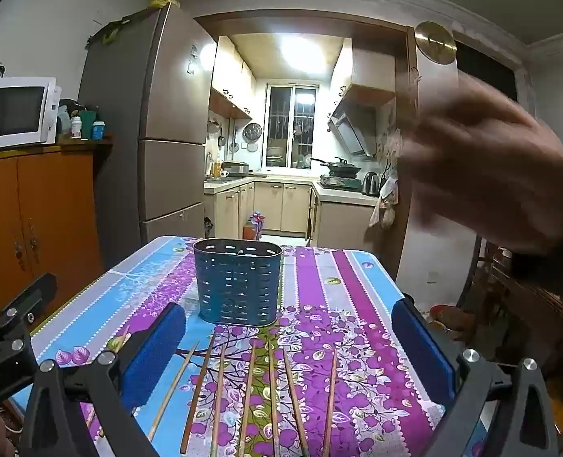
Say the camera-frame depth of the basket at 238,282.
The depth is 0.401 m.
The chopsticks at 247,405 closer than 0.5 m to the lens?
yes
